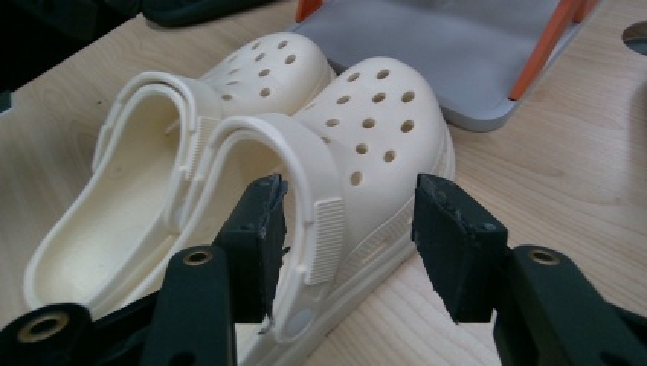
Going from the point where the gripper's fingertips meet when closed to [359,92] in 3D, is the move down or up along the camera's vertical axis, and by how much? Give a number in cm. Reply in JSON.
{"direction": "up", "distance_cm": 6.4}

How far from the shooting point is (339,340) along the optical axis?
0.190 meters

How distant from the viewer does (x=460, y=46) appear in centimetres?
28.9

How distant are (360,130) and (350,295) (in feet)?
0.298

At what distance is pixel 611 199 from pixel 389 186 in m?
0.147

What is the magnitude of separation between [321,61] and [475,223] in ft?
0.647

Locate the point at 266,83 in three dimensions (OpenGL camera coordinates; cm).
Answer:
(-3.8, 6.9, -22.6)

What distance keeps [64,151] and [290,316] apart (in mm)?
333

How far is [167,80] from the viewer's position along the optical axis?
18.7 centimetres

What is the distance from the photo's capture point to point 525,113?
24.9 cm

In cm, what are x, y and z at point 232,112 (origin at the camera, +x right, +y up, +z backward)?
(-5.4, 4.4, -20.2)

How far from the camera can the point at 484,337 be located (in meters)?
0.177

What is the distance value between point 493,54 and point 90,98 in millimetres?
428

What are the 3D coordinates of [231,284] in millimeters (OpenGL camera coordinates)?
(-19, -21, -67)

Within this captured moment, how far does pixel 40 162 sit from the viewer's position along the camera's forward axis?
337 millimetres

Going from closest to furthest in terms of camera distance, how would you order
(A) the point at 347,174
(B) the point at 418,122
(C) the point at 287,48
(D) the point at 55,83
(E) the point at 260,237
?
(E) the point at 260,237 < (A) the point at 347,174 < (B) the point at 418,122 < (C) the point at 287,48 < (D) the point at 55,83

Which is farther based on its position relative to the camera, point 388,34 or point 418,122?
point 388,34

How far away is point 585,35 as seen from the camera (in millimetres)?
282

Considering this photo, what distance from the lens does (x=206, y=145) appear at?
16.9cm

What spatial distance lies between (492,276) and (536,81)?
0.251 meters

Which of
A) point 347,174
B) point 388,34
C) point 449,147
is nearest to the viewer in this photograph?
point 347,174

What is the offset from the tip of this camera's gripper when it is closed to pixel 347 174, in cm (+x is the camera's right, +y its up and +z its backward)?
(0.3, 1.3, -5.2)

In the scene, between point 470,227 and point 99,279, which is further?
point 99,279

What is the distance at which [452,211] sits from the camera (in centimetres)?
8.4

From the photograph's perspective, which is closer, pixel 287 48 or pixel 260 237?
pixel 260 237

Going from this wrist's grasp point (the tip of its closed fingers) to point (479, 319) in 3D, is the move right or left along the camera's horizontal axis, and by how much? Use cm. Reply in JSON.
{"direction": "right", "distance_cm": 2.9}

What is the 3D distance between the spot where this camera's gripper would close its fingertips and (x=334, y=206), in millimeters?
26
